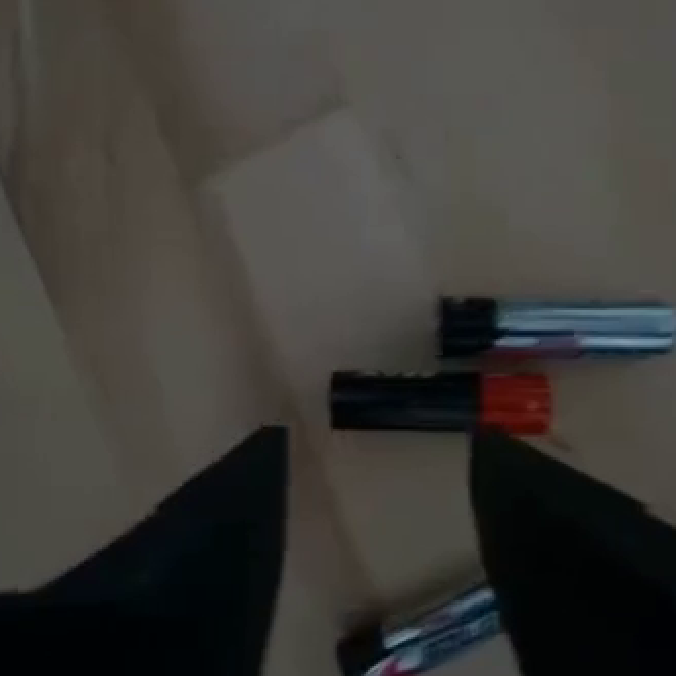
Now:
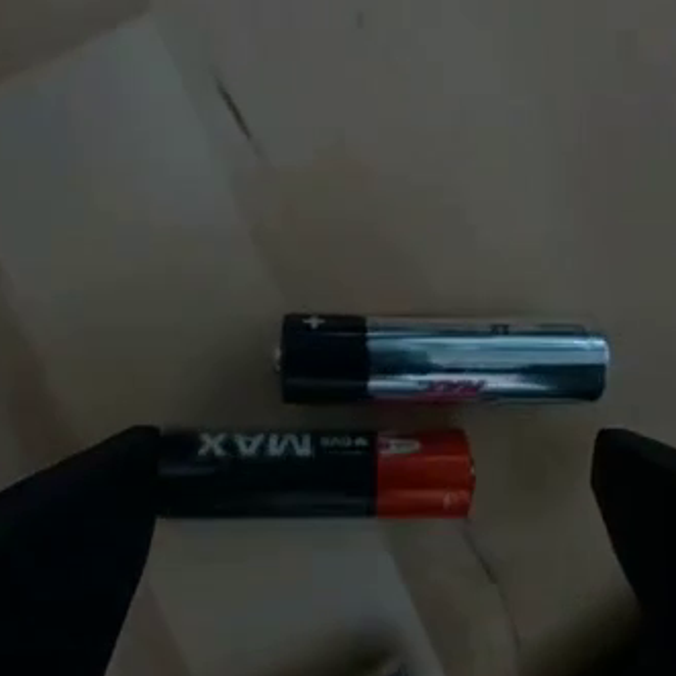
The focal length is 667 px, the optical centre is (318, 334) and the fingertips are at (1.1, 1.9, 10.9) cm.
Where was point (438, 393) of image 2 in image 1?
[546, 348]
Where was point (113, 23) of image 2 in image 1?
[325, 116]
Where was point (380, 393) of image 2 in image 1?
[504, 348]
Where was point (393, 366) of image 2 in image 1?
[515, 331]
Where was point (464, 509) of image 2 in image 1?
[545, 428]
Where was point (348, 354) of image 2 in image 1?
[485, 322]
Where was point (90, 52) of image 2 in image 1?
[310, 135]
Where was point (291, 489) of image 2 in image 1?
[430, 411]
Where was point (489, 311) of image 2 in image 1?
[589, 291]
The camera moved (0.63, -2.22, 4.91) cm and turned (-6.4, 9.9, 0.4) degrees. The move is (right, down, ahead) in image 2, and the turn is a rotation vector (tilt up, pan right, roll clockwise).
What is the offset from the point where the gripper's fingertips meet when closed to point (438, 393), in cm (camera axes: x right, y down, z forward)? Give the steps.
In image 1: (546, 348)
Lens distortion: small
With the camera's turn undone = (546, 348) rotated by (6.4, -9.9, -0.4) degrees = (424, 273)
Shift in y = 273 − 393 = -120 px
Pixels from centre = 273 − 334 = -61 px
Depth = (focal length × move down − pixels from centre × move ahead) / shift = (667 × (-2.22) − (-61) × 4.91) / (-120) = (-1480.74 − (-299.51)) / (-120) = -1181.23 / (-120) = 9.8 cm
Right of the camera = (x − centre x) × depth / focal length = (438 − 318) × 9.8 / 667 = 1.8 cm
Down from the camera = (y − centre y) × depth / focal length = (393 − 334) × 9.8 / 667 = 0.9 cm
Offset = (right, down, depth) − fingertips = (1.8, 0.9, 9.8) − (1.1, 1.9, 10.9) = (0.7, -1.0, -1.1) cm
If I closed now, would that point be between the fingertips? maybe
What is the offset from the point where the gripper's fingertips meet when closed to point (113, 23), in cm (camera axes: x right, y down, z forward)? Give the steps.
In image 1: (325, 116)
Lens distortion: small
With the camera's turn undone = (325, 116) rotated by (6.4, -9.9, -0.4) degrees = (204, 27)
Shift in x = 204 − 113 = 91 px
Pixels from centre = 204 − 318 = -114 px
Depth = (focal length × move right − pixels from centre × move ahead) / shift = (667 × 0.63 − (-114) × 4.91) / 91 = (420.21 − (-559.74)) / 91 = 979.95 / 91 = 10.8 cm
Right of the camera = (x − centre x) × depth / focal length = (113 − 318) × 10.8 / 667 = -3.3 cm
Down from the camera = (y − centre y) × depth / focal length = (23 − 334) × 10.8 / 667 = -5.0 cm
Offset = (right, down, depth) − fingertips = (-3.3, -5.0, 10.8) − (1.1, 1.9, 10.9) = (-4.4, -6.9, -0.1) cm
If I closed now, would that point be between the fingertips? no
